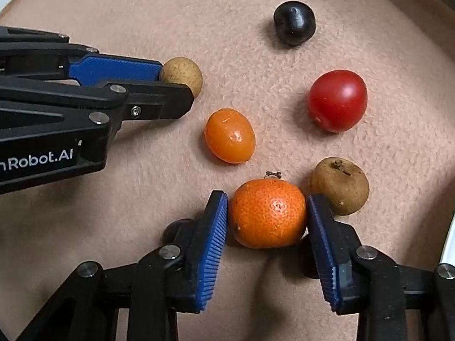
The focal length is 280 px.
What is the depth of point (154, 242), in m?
0.133
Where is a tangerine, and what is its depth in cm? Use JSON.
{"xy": [266, 210], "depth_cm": 11.0}
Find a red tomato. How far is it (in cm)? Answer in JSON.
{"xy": [338, 94], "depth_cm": 13.1}
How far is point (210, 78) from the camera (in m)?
0.162
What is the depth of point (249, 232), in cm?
11.1
